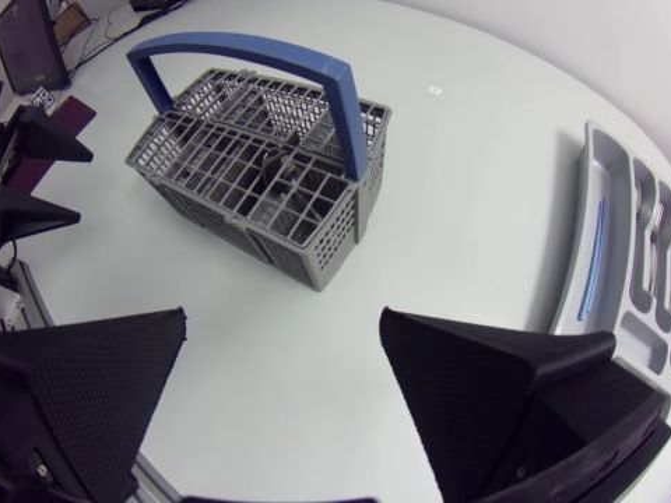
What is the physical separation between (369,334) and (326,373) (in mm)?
55

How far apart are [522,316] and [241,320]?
0.295 meters

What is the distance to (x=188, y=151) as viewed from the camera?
255 millimetres

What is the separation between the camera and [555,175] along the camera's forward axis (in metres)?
0.349

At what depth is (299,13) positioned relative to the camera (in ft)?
1.775

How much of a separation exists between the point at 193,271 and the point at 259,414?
0.571 feet

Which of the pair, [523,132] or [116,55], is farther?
[116,55]

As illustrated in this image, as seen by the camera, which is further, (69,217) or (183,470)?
(183,470)

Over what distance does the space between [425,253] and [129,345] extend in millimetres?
300

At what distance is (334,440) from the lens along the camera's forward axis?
261 millimetres

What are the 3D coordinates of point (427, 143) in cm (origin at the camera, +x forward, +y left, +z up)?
(37.8, -12.0, 13.5)

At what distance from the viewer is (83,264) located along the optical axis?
1.147ft

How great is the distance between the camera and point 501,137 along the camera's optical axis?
37.6 cm

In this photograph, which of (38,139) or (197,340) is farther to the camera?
(197,340)

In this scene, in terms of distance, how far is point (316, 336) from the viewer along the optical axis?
0.987 feet

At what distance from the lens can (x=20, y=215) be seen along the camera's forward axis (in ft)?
0.469

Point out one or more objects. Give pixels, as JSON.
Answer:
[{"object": "organizer", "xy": [635, 252]}]

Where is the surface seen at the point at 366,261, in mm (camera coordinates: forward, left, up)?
(326, -32, -11)
